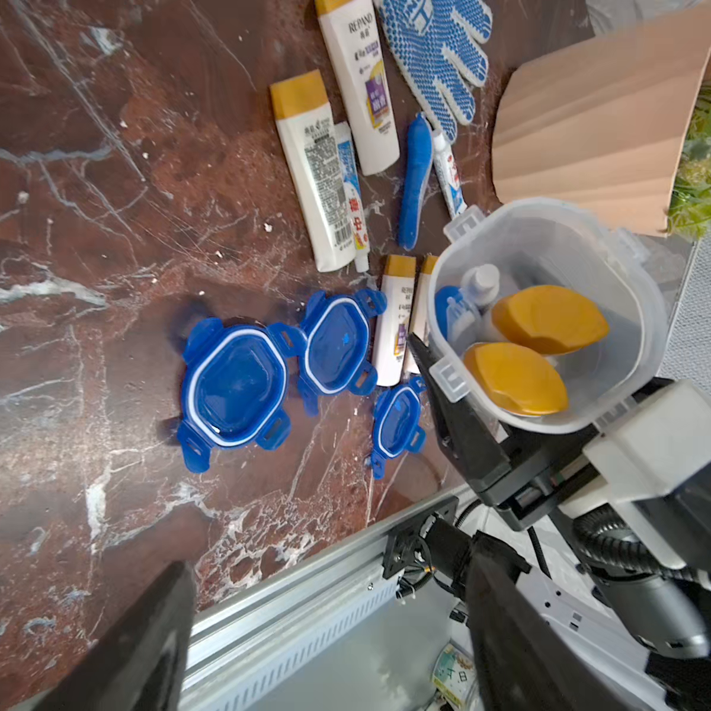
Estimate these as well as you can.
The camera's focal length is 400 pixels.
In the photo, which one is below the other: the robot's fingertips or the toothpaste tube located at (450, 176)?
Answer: the robot's fingertips
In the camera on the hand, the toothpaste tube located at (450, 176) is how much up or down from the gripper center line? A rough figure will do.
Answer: up: 6 centimeters
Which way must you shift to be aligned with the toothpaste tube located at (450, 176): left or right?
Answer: right
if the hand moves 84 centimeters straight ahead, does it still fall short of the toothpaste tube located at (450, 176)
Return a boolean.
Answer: false
